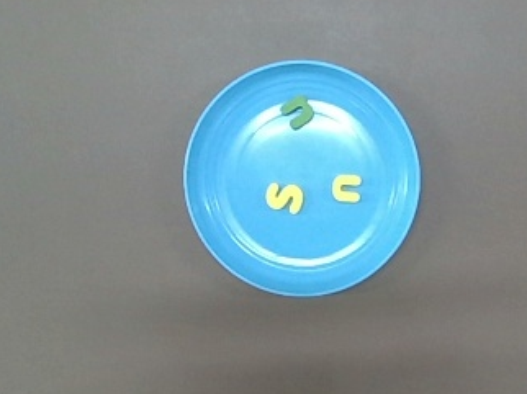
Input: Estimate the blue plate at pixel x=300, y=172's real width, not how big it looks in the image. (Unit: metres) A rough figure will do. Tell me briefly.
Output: Close to 0.20 meters.
